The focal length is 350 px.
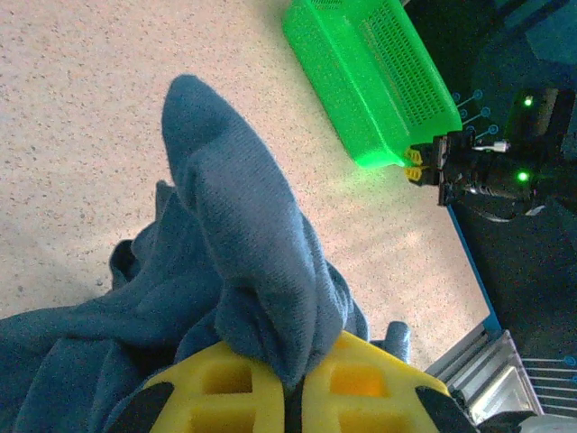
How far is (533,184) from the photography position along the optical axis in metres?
0.38

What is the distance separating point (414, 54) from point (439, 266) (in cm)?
41.1

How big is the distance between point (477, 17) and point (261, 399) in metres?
0.78

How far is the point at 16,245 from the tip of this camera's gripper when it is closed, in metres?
0.34

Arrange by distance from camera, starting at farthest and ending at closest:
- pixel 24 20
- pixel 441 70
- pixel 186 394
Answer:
1. pixel 441 70
2. pixel 24 20
3. pixel 186 394

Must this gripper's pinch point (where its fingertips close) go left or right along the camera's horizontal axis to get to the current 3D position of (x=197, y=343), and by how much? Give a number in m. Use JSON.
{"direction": "left", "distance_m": 0.024}

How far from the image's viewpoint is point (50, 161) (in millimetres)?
359

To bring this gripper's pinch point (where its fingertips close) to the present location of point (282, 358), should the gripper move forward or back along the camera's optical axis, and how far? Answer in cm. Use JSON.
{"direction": "back", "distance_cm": 2.3}

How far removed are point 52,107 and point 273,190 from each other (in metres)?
0.41

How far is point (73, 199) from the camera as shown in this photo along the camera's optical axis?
1.181 feet

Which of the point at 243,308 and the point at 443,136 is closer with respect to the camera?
the point at 243,308

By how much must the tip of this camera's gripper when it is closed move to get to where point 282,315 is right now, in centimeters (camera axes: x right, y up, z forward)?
(-0.2, 1.5, -2.6)

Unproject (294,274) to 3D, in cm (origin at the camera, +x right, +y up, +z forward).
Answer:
(0.1, -1.1, 6.6)

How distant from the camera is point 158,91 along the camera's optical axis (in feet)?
1.47

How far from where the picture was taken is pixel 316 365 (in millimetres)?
69

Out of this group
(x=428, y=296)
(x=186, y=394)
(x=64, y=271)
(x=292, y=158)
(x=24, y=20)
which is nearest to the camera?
(x=186, y=394)

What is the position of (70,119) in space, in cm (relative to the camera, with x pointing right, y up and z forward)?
(-23.9, 10.6, 38.2)

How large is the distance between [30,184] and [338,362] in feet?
1.27

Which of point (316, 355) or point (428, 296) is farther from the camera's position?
point (428, 296)

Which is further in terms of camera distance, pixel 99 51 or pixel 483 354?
pixel 483 354

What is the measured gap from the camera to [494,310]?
2.347 feet

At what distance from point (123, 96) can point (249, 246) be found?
1.422 ft

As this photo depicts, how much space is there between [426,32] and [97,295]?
2.471ft

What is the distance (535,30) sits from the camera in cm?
57.4

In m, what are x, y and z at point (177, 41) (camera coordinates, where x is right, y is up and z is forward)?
(-0.156, 0.243, 0.487)

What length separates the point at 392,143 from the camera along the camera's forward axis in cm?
67.8

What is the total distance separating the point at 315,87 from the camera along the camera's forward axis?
0.60 meters
